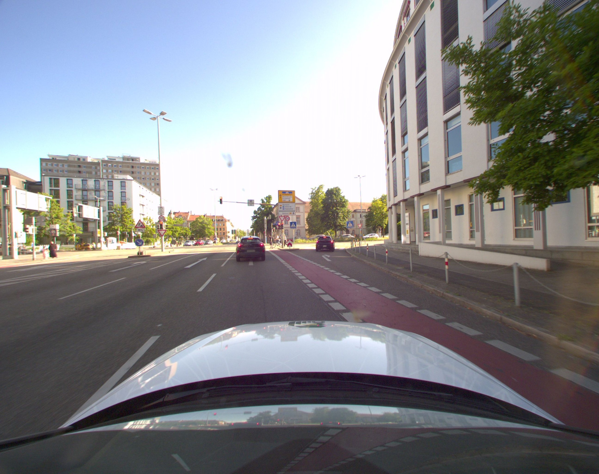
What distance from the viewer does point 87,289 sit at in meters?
6.70

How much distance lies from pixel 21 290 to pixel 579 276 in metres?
16.5

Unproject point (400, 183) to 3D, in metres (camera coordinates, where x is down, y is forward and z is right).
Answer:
(-4.29, 18.73, 8.07)

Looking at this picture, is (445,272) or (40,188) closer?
(445,272)

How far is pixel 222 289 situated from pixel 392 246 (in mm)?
16886

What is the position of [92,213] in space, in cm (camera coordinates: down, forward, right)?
(-350, 3504, -3303)

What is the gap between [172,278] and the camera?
8255 mm

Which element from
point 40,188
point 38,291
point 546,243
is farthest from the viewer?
point 40,188

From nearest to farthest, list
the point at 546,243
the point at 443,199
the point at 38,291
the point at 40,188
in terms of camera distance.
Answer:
the point at 38,291 → the point at 546,243 → the point at 443,199 → the point at 40,188

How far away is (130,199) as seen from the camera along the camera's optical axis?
6136cm

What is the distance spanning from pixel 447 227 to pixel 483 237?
276 cm

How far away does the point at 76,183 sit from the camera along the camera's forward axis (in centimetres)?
5767

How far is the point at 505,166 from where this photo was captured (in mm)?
5914

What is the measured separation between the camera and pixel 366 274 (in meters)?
9.12

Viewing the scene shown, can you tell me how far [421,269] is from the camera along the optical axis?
9147 mm

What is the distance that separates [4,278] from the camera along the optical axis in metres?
9.45

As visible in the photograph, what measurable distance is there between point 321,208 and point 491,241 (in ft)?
207

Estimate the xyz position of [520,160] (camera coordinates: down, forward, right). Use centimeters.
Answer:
(-178, 543, 524)

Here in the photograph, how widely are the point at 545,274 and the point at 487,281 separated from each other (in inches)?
83.0

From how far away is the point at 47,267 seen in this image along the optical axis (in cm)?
1306

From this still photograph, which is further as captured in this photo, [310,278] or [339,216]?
[339,216]

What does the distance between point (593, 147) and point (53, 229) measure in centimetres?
7081

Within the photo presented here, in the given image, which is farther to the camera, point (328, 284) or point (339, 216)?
point (339, 216)
